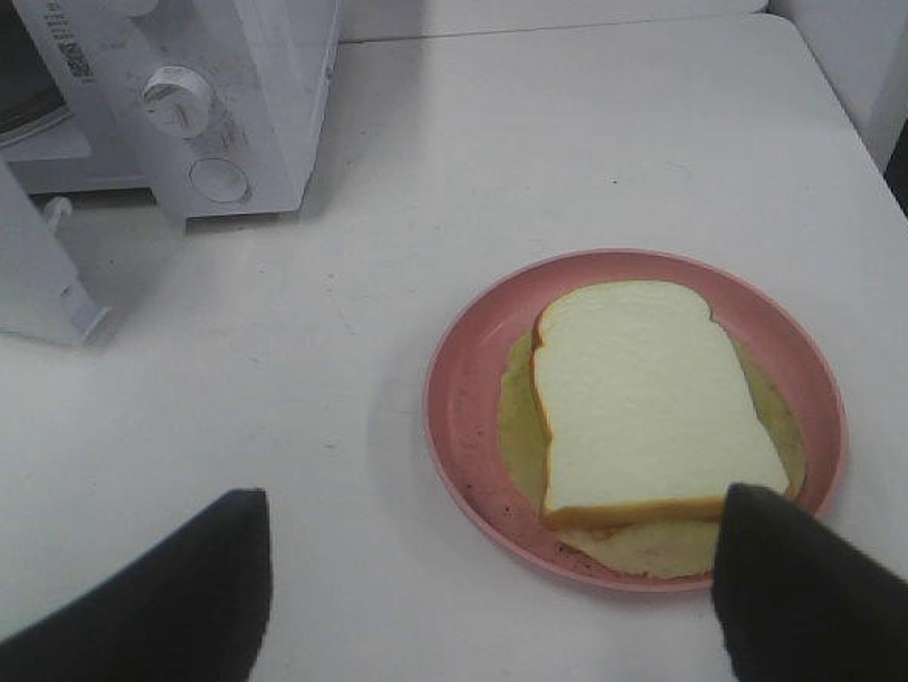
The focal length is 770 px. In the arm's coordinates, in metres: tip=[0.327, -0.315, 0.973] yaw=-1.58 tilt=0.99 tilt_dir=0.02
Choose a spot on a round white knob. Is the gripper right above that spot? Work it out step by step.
Round white knob: at (177, 96)
Going straight down, the gripper lands: below the picture
Gap right in the picture ≈ -0.177 m
Gap up in the picture ≈ 0.322 m
Picture right, in the arm's axes = (cos(yaw), sin(yaw)) = (cos(-1.58), sin(-1.58)) = (-0.009, -1.000)
Picture up, in the arm's axes = (-sin(yaw), cos(yaw)) = (1.000, -0.009)
Move = gap right * picture right + gap up * picture up = -0.177 * (-0.009, -1.000) + 0.322 * (1.000, -0.009) = (0.324, 0.174) m
Goal = tip + move = (0.327, -0.315) + (0.324, 0.174) = (0.651, -0.141) m
Distance to move = sqrt(0.324^2 + 0.174^2) = 0.368 m
Lined up (within 0.02 m)? 0.368 >= 0.02, so no
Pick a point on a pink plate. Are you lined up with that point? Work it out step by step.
Pink plate: at (470, 357)
Going straight down, the gripper lands: below the picture
Gap right in the picture ≈ -0.017 m
Gap up in the picture ≈ 0.204 m
Picture right, in the arm's axes = (cos(yaw), sin(yaw)) = (cos(-1.58), sin(-1.58)) = (-0.009, -1.000)
Picture up, in the arm's axes = (-sin(yaw), cos(yaw)) = (1.000, -0.009)
Move = gap right * picture right + gap up * picture up = -0.017 * (-0.009, -1.000) + 0.204 * (1.000, -0.009) = (0.204, 0.015) m
Goal = tip + move = (0.327, -0.315) + (0.204, 0.015) = (0.531, -0.300) m
Distance to move = sqrt(0.204^2 + 0.015^2) = 0.205 m
Lined up (within 0.02 m)? 0.205 >= 0.02, so no
